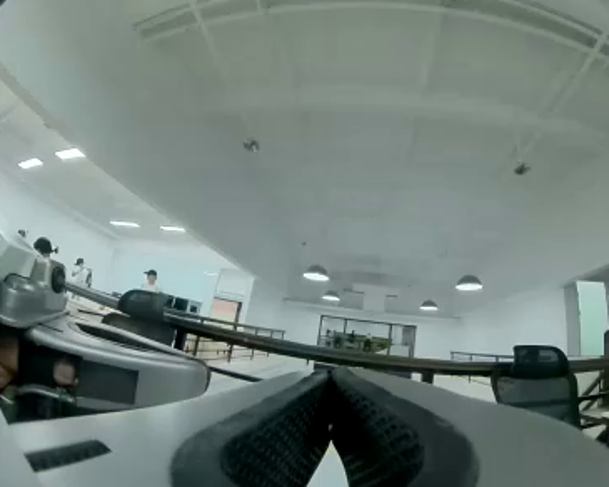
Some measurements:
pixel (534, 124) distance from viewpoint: 205.7 centimeters.
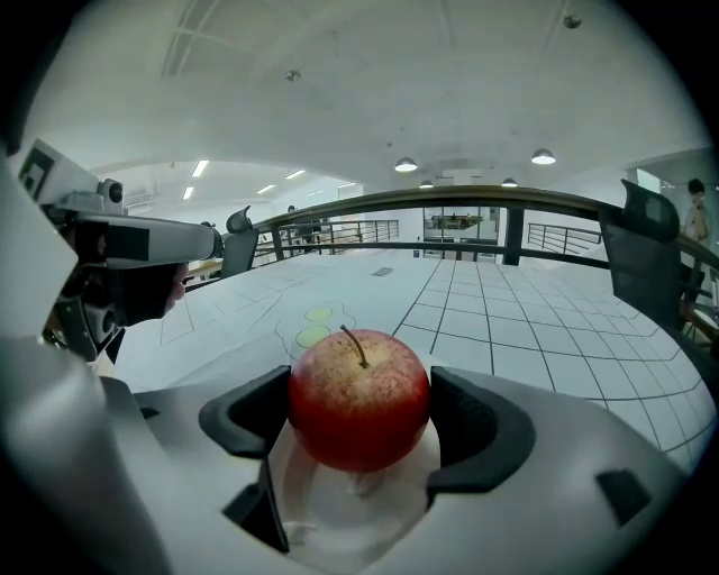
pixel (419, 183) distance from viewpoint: 535.8 centimeters.
